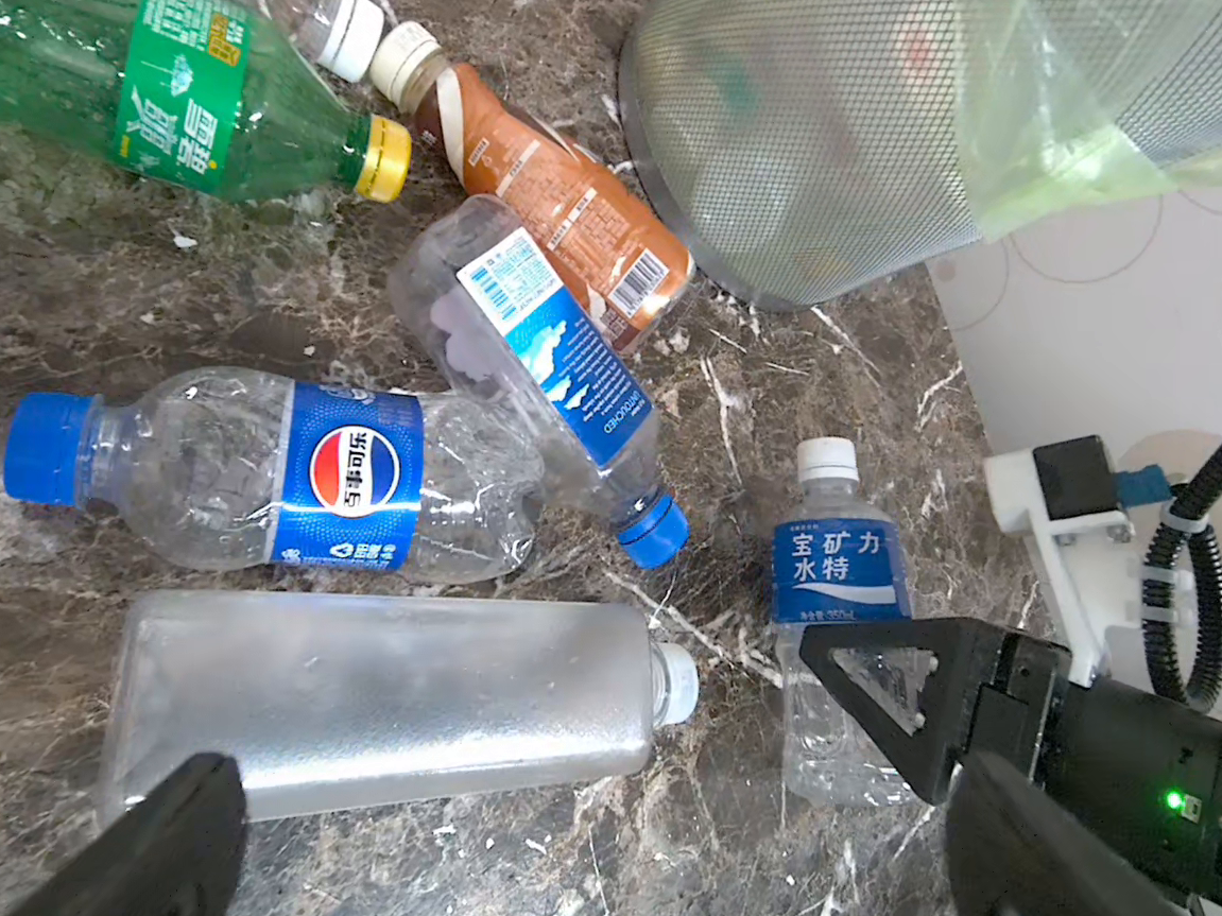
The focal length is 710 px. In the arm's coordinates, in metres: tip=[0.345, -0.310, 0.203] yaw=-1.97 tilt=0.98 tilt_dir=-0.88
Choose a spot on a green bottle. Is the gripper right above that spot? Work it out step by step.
Green bottle: pixel (3, 26)
Going straight down, the gripper lands at: (309, 743)
Error right in the picture ~ -0.108 m
Error up in the picture ~ 0.180 m
Picture right, in the arm's axes = (cos(yaw), sin(yaw)) = (cos(-1.97), sin(-1.97)) = (-0.389, -0.921)
Picture up, in the arm's axes = (-sin(yaw), cos(yaw)) = (0.921, -0.389)
Move = error right * picture right + error up * picture up = -0.108 * (-0.389, -0.921) + 0.180 * (0.921, -0.389) = (0.208, 0.029) m
Goal = tip + move = (0.345, -0.310) + (0.208, 0.029) = (0.553, -0.281) m
Distance to move = sqrt(0.208**2 + 0.029**2) = 0.210 m
Lined up (within 0.02 m)? 0.210 >= 0.02, so no
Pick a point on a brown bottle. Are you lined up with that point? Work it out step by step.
Brown bottle: pixel (619, 260)
Going straight down, the gripper lands at: (309, 743)
Error right in the picture ~ 0.106 m
Error up in the picture ~ 0.174 m
Picture right, in the arm's axes = (cos(yaw), sin(yaw)) = (cos(-1.97), sin(-1.97)) = (-0.389, -0.921)
Picture up, in the arm's axes = (-sin(yaw), cos(yaw)) = (0.921, -0.389)
Move = error right * picture right + error up * picture up = 0.106 * (-0.389, -0.921) + 0.174 * (0.921, -0.389) = (0.119, -0.165) m
Goal = tip + move = (0.345, -0.310) + (0.119, -0.165) = (0.464, -0.475) m
Distance to move = sqrt(0.119**2 + (-0.165)**2) = 0.203 m
Lined up (within 0.02 m)? 0.203 >= 0.02, so no
